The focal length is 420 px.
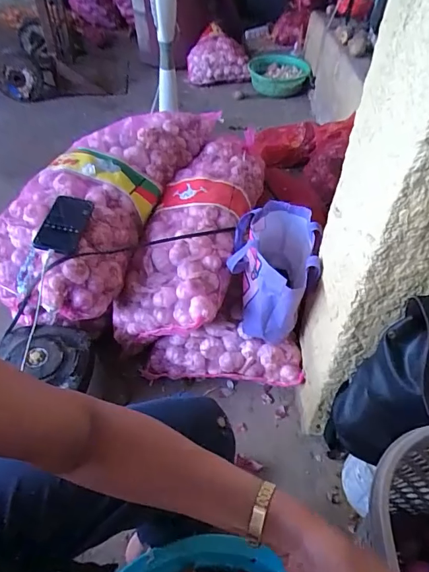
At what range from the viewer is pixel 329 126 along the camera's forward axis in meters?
1.410

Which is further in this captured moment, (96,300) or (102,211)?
(102,211)

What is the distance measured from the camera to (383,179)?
522 mm

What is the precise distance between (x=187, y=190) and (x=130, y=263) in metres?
0.228

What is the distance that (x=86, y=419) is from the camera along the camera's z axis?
36.8cm

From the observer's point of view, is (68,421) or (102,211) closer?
(68,421)

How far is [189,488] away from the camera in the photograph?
363 mm

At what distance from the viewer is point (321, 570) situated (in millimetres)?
313

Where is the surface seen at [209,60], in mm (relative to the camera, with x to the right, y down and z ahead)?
(-26, -1175, 2185)

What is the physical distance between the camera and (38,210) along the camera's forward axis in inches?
34.83

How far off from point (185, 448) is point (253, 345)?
57.6 centimetres

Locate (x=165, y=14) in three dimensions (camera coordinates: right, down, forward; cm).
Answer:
(-17.2, -94.6, 146.4)

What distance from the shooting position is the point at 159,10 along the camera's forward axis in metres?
1.405

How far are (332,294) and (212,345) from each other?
0.326 m

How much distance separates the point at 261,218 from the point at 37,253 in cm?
46.5

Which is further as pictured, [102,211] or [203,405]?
[102,211]

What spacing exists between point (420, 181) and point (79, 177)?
0.745 meters

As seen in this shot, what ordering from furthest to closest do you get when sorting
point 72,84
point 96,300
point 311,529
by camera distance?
1. point 72,84
2. point 96,300
3. point 311,529

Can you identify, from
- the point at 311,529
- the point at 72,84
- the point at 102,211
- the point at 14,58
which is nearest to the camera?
the point at 311,529

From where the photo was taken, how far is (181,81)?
228.1 centimetres

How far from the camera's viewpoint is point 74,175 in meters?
0.966

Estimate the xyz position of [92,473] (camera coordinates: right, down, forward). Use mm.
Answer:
(-109, 169, 376)

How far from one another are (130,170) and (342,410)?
27.91 inches
